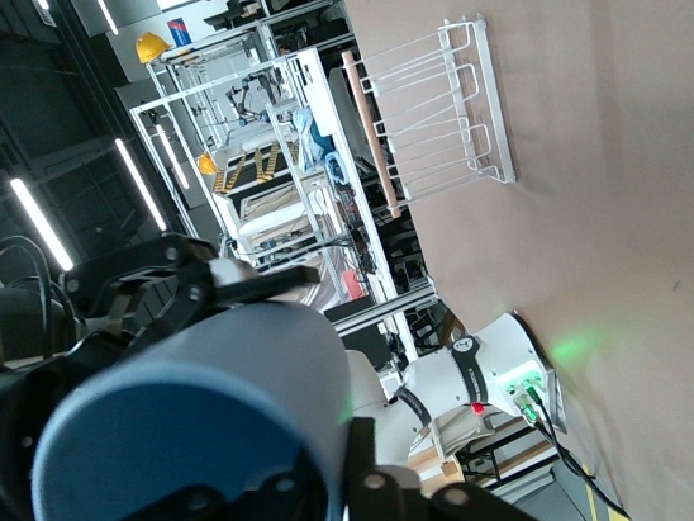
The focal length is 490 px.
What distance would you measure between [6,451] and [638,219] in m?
0.535

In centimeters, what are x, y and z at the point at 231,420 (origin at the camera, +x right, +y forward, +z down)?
(-4.2, 17.8, 5.8)

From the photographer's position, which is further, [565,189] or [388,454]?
[388,454]

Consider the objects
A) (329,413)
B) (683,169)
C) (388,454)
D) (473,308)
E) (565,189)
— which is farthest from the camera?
(473,308)

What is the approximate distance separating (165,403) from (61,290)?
104mm

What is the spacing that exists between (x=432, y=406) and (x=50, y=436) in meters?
0.833

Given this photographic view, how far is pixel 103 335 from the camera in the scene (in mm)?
228

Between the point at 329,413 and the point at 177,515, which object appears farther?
the point at 329,413

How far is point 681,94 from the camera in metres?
0.379

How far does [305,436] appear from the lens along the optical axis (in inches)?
4.75

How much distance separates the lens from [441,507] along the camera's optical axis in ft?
0.341

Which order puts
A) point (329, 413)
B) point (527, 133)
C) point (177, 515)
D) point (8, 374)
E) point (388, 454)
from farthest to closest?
1. point (388, 454)
2. point (527, 133)
3. point (8, 374)
4. point (329, 413)
5. point (177, 515)

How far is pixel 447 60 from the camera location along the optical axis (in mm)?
792

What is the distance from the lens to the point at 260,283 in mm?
199

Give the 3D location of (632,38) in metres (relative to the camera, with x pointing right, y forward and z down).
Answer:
(0.245, 0.407, -0.191)

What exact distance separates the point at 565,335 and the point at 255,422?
2.317 feet

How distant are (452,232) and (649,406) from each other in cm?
67.0

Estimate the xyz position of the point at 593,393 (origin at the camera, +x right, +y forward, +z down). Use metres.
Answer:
(0.389, 0.751, 0.211)

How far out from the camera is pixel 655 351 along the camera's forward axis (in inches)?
21.38

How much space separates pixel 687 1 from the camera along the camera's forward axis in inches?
13.57

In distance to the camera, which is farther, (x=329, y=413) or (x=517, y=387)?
(x=517, y=387)

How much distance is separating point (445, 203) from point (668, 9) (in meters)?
0.812

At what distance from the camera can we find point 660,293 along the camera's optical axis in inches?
19.55
